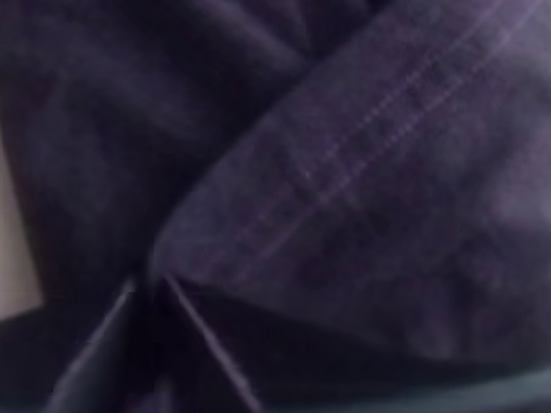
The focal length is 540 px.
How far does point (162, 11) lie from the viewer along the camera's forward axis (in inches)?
4.58

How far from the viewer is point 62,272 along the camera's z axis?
0.408 feet

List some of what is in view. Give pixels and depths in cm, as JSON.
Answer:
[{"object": "t-shirt", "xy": [280, 87], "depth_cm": 12.0}]

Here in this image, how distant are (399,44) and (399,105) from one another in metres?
0.01

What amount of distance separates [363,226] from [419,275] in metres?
0.02

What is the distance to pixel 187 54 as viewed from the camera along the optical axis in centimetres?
11.9

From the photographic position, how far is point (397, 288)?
5.04 inches

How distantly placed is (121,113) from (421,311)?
0.09m

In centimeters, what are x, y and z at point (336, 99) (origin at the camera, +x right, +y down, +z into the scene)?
(1.4, -2.3, 11.9)

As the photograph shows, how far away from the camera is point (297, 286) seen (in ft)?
0.41

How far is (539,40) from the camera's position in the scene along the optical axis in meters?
0.13

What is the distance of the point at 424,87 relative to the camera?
0.12 meters

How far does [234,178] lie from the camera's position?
11.6 cm

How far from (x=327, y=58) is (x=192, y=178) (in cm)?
4.1

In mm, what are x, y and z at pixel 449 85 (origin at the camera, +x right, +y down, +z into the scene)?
(43, -28, 124)
